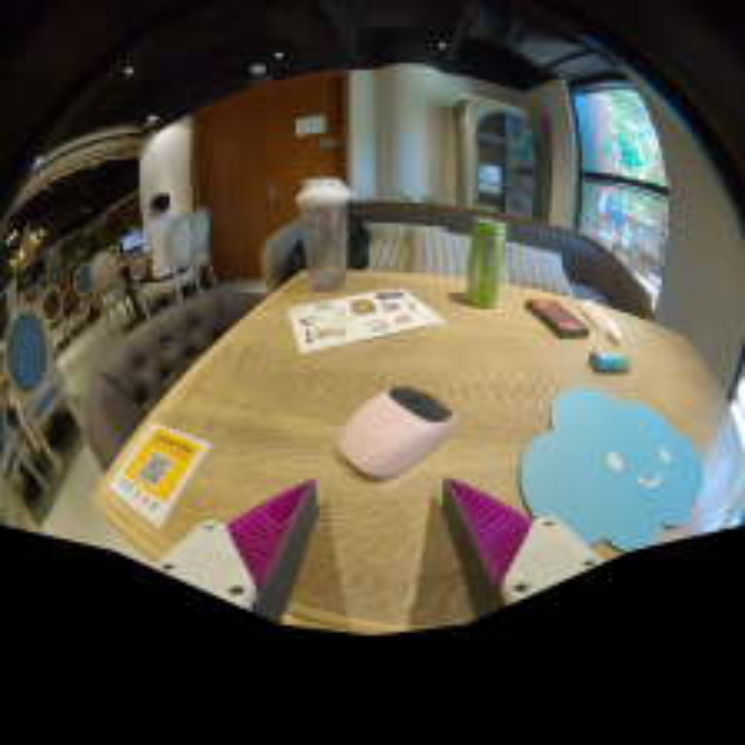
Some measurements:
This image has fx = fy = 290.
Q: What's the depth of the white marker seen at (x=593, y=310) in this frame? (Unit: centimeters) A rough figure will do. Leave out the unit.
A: 45
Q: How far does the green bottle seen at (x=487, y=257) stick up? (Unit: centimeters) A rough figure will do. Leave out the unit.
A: 15
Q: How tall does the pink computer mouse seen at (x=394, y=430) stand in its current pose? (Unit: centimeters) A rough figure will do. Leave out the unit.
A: 3
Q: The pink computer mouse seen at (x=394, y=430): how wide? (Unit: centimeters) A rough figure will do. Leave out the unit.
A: 6
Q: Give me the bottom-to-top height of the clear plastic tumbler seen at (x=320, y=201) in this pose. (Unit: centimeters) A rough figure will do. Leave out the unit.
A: 21
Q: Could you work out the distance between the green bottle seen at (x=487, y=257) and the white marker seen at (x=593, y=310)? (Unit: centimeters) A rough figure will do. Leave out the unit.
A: 27
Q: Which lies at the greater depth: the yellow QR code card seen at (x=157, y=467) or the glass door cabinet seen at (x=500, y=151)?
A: glass door cabinet
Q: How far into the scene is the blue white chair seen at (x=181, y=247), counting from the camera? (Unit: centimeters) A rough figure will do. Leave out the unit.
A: 205
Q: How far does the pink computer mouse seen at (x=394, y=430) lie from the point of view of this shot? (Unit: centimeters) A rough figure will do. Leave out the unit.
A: 22
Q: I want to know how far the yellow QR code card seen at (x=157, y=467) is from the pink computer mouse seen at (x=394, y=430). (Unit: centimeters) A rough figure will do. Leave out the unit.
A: 23
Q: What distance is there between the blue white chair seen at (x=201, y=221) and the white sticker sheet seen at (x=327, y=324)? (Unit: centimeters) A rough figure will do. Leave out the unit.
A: 306
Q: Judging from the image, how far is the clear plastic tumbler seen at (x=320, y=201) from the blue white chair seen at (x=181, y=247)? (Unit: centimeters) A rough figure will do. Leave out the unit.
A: 248
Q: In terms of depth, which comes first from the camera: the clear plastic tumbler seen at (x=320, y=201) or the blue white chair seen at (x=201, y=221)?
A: clear plastic tumbler
